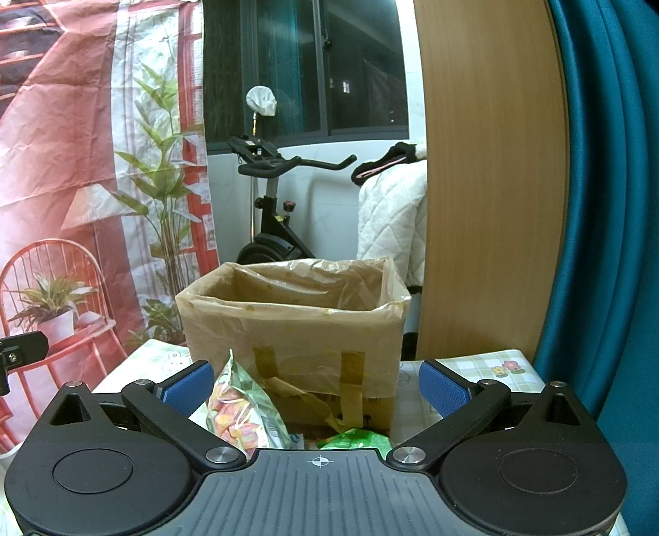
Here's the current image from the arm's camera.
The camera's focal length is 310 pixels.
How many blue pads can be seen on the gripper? There are two blue pads.
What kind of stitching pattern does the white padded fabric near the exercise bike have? It has a quilted pattern.
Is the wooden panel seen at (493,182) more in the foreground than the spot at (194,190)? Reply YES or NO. YES
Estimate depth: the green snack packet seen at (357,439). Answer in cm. 36.3
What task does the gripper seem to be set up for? Putting packets into a box
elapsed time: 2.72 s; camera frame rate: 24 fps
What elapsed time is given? 2.72 s
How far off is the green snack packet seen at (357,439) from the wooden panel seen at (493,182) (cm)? 57.5
